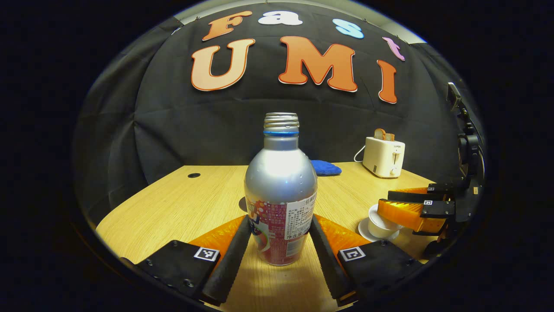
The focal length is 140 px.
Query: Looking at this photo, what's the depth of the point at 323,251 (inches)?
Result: 2.9
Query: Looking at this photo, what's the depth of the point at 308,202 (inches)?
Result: 3.5
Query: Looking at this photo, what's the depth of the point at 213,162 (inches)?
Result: 23.2
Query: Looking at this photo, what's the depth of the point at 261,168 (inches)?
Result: 3.5
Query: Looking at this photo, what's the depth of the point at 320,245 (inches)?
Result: 3.3
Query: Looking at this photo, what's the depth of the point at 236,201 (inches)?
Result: 12.3
